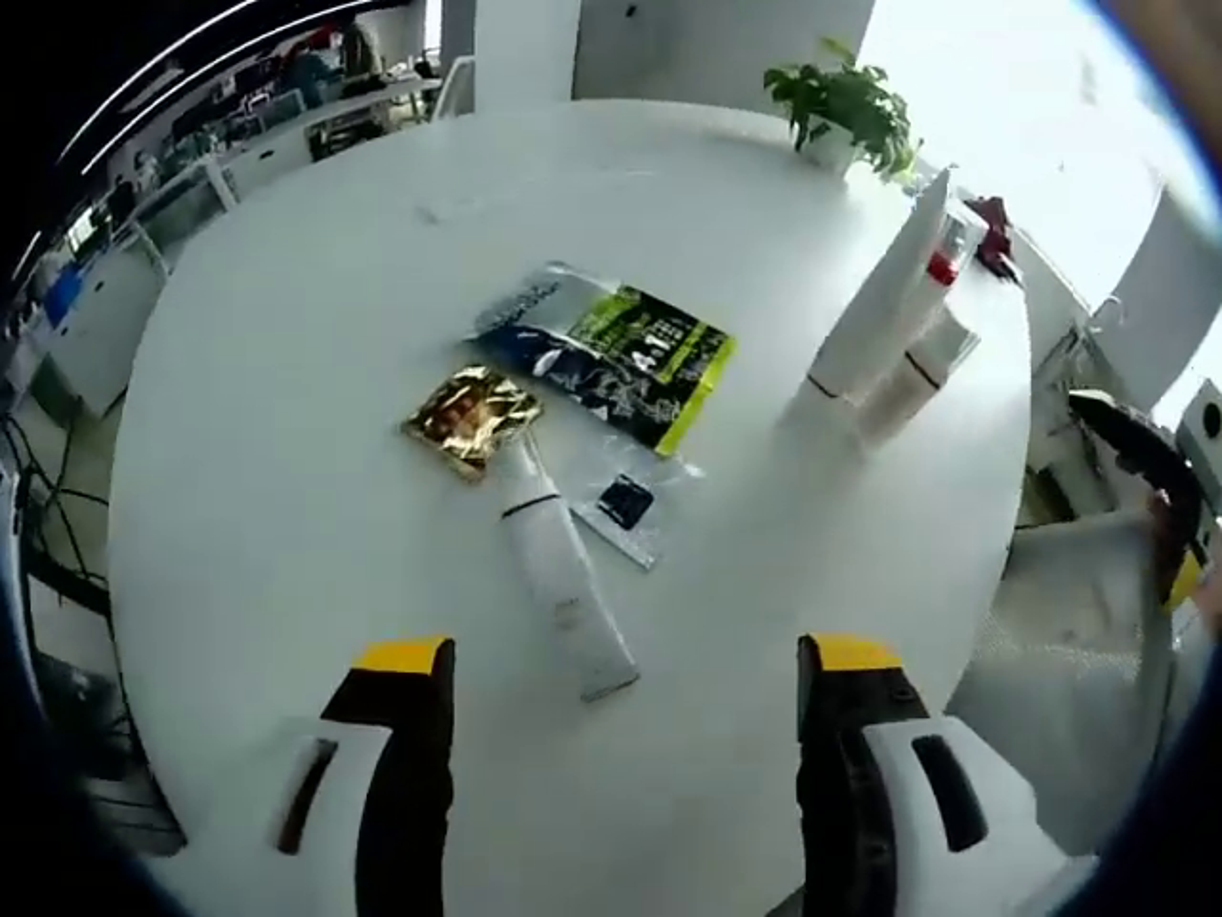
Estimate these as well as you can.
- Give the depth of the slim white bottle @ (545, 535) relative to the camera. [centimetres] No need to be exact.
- 16 cm
